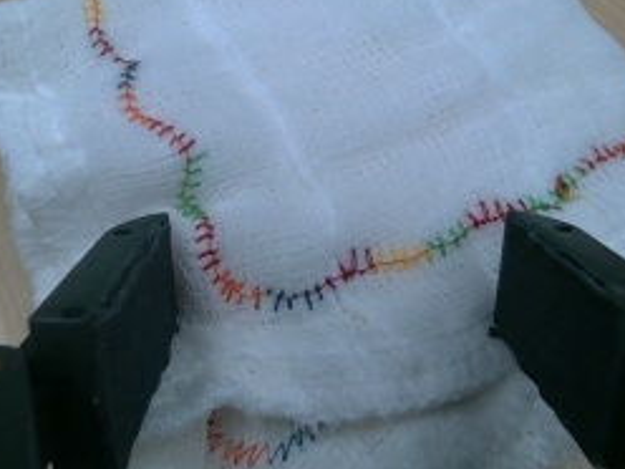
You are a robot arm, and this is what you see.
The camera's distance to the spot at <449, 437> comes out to 3.6 inches.
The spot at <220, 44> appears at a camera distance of 4.2 inches.
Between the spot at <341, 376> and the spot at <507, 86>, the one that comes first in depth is the spot at <341, 376>.
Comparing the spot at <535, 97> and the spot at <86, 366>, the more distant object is the spot at <535, 97>.
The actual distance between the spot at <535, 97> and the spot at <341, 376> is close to 2.6 inches.
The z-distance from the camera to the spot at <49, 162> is 3.7 inches.
